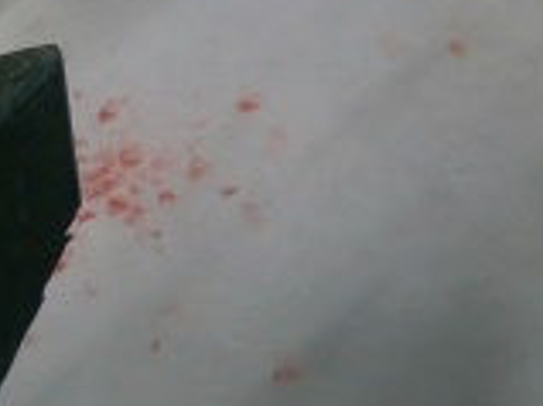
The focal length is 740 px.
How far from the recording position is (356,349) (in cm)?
12.7

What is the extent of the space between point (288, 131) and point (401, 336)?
0.160 feet

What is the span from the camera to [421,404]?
0.394ft

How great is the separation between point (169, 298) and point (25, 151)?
0.057 meters

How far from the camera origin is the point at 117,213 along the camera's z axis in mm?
153

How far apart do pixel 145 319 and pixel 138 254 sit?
14mm

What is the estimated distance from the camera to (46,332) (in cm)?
14.3

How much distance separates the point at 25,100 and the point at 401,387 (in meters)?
0.073

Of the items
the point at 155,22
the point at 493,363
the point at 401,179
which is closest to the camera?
the point at 493,363

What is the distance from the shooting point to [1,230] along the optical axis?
0.084 metres

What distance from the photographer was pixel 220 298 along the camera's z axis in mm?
138

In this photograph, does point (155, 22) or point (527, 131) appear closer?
point (527, 131)

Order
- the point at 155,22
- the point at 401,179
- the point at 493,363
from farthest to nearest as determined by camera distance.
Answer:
the point at 155,22 → the point at 401,179 → the point at 493,363

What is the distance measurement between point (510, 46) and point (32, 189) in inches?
4.00

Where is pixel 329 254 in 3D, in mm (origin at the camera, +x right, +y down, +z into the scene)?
(11, 9, 137)

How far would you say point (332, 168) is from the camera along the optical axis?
0.145 metres

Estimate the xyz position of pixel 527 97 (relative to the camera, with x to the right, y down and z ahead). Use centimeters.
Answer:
(5.0, -2.1, 14.2)

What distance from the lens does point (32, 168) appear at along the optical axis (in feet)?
0.303

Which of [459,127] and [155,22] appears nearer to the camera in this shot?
[459,127]

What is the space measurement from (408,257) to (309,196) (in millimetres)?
23

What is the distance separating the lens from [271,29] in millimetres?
167

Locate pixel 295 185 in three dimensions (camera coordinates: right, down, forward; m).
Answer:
(0.005, -0.004, 0.145)

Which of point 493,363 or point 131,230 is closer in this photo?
point 493,363
